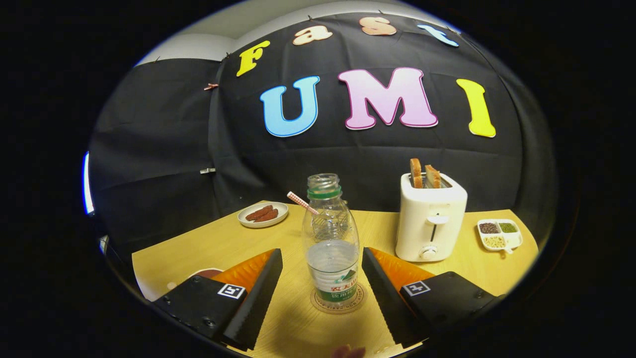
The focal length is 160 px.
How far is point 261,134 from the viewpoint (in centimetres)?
75.3

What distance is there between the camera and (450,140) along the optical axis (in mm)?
414

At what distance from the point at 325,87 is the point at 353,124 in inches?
8.81

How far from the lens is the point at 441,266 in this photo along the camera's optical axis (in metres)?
0.210

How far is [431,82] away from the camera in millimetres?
372

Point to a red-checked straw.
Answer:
(300,201)

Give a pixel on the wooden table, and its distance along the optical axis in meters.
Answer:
[208,243], 0.421 meters

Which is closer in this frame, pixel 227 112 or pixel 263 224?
pixel 263 224

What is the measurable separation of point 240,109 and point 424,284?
3.496 feet

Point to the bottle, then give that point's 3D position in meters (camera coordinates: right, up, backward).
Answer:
[331, 243], at (0.008, -0.058, -0.132)

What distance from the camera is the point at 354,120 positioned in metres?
0.539

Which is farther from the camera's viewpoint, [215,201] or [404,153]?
[215,201]

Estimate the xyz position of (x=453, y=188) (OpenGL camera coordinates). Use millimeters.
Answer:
(234, -6, -220)

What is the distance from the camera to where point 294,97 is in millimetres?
618

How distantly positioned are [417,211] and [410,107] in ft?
1.455

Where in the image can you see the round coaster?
(345, 309)

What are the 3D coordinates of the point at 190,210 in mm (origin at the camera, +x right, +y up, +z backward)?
(-851, -182, -785)

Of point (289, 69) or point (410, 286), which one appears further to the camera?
point (289, 69)

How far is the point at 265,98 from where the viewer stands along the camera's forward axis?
685 mm

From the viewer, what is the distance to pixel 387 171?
1.781ft

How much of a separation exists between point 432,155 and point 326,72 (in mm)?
559
